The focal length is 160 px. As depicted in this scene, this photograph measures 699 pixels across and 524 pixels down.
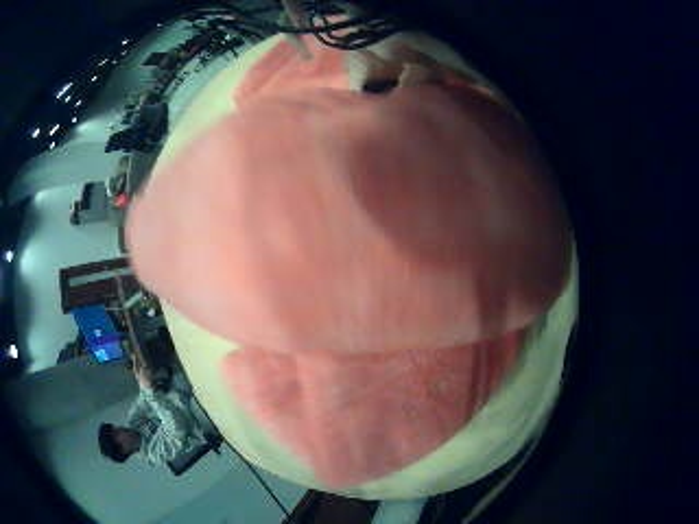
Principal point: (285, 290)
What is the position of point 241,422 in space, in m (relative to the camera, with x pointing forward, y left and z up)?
(0.220, 0.073, -0.220)

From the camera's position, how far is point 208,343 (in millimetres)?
206

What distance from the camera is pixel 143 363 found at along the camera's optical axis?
2.280 ft

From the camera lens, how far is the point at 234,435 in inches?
10.30

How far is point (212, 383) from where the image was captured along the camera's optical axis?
0.234m

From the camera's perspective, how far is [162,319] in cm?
88.6

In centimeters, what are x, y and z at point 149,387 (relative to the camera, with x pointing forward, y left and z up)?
(66.3, 77.1, -55.4)

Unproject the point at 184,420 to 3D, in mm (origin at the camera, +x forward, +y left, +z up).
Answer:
(745, 635, -822)

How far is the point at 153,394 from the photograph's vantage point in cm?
65.7

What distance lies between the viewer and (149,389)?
0.656 meters

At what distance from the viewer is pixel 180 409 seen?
2.543 feet

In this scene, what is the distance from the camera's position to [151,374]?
0.734 m
